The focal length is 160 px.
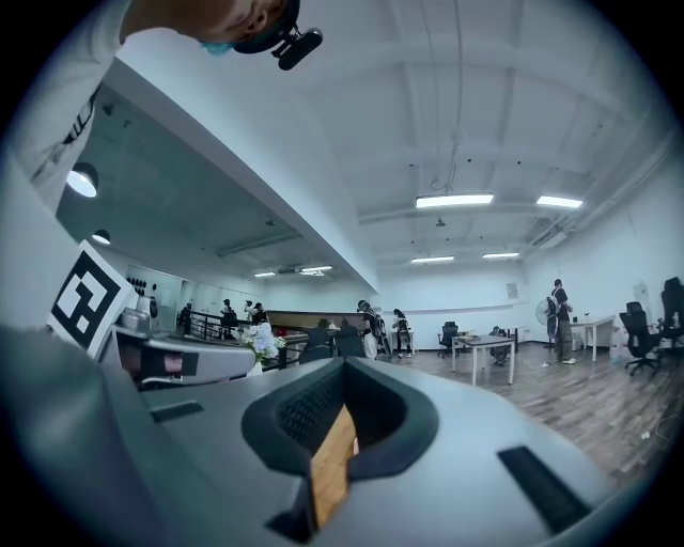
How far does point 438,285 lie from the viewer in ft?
16.98

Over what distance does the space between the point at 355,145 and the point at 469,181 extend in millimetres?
2251

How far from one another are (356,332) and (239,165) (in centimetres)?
241.7

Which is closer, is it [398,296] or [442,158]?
[442,158]

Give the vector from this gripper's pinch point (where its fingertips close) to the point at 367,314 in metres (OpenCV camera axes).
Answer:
(0.405, 0.589, 2.717)

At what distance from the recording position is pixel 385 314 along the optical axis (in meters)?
5.65

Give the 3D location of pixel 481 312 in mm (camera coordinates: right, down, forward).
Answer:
(4557, 1131, 4409)

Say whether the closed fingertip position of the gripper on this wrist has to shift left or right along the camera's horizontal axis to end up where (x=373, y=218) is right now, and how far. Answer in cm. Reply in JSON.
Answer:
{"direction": "right", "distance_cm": 66.4}

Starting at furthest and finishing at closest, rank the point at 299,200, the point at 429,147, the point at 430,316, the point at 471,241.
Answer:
1. the point at 430,316
2. the point at 471,241
3. the point at 429,147
4. the point at 299,200

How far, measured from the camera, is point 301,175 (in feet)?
5.16

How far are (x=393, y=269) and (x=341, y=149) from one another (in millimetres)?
4500

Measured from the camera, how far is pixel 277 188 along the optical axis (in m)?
1.21

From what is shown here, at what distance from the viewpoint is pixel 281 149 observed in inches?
48.62

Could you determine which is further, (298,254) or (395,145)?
(298,254)

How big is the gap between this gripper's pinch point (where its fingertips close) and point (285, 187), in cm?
159.3

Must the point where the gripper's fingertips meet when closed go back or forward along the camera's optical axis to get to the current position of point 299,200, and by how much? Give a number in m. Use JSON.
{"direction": "forward", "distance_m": 1.420}

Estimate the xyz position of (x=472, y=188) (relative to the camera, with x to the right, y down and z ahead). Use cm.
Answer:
(258.6, -181.9, 251.7)

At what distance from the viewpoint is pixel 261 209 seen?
131.18 inches

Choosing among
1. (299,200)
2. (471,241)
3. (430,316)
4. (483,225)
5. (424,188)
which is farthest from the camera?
(430,316)

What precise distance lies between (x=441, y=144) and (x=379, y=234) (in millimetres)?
2634

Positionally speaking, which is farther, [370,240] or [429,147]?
[370,240]

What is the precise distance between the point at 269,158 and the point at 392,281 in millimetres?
5384

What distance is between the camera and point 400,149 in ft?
6.81

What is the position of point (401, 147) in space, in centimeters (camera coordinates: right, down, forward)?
(88.5, -204.5, 205.6)

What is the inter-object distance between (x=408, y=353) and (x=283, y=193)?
17.785 feet

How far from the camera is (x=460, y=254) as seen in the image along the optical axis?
472.0cm

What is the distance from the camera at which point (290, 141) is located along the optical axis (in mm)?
1339
